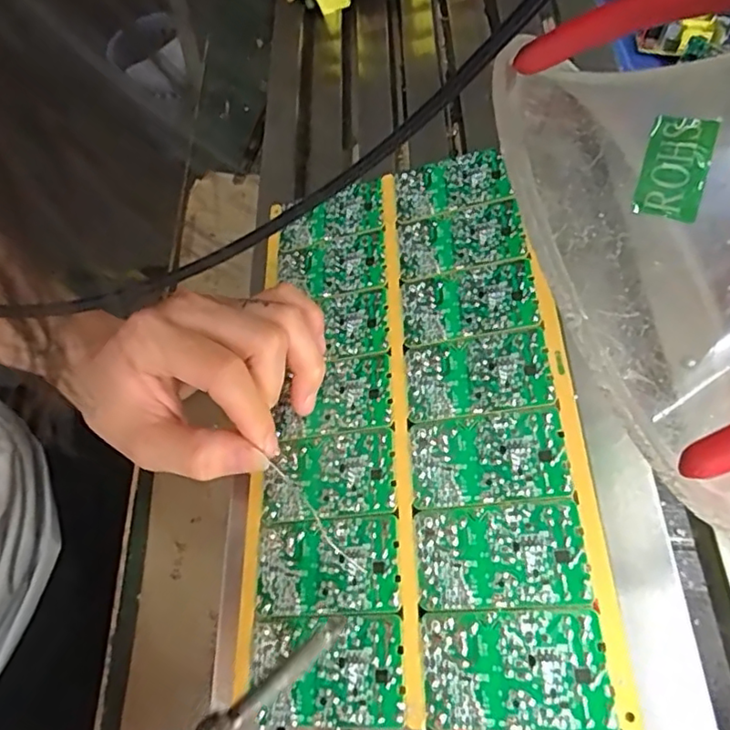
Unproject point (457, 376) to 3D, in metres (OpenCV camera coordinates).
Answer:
(0.041, 0.005, 0.265)

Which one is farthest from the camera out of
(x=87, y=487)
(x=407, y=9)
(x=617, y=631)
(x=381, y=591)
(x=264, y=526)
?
(x=87, y=487)

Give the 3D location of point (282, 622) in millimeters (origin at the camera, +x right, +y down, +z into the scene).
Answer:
(-34, 105, 244)

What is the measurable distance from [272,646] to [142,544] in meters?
0.114

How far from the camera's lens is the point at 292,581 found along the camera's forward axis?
0.250m

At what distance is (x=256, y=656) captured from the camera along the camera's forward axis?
0.242 m

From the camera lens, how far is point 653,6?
0.493ft

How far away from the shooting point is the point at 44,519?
0.459m

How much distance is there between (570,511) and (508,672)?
0.199 ft

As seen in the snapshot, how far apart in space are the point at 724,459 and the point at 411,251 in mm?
193

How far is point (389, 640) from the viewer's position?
22.8cm

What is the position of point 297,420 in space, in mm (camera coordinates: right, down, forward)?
(-32, 26, 281)

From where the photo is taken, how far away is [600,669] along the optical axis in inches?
7.97

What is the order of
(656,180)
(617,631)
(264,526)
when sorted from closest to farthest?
(656,180)
(617,631)
(264,526)

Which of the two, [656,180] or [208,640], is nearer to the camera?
[656,180]

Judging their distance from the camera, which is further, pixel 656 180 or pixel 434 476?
pixel 434 476

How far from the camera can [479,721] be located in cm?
20.8

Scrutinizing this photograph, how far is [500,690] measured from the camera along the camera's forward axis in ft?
0.687

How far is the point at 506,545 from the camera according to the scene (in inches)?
9.01

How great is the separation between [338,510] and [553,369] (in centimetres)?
11.0

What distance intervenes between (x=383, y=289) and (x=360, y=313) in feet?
0.056

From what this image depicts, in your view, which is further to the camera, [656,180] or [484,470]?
[484,470]

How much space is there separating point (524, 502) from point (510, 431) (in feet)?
0.096
